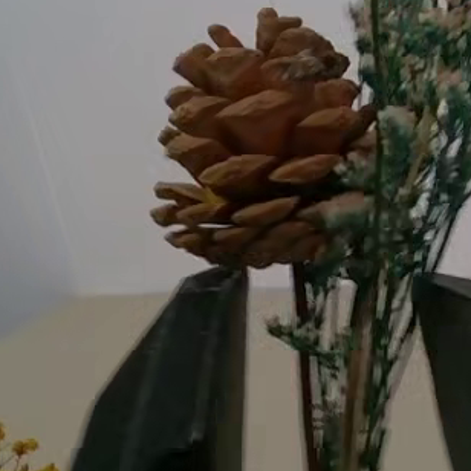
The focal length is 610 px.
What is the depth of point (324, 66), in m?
0.097
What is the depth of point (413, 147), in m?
0.092
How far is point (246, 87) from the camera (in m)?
0.097
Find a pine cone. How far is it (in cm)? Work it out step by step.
Position in the image: (265, 121)
Edge pixels: (247, 265), (285, 17)
Span in the image = sqrt((285 - 247)**2 + (265 - 17)**2) = 251 px
Actual span ~ 4.2 cm
Depth = focal length * actual span / span in the image = 610 * 4.2 / 251 = 10.2 cm
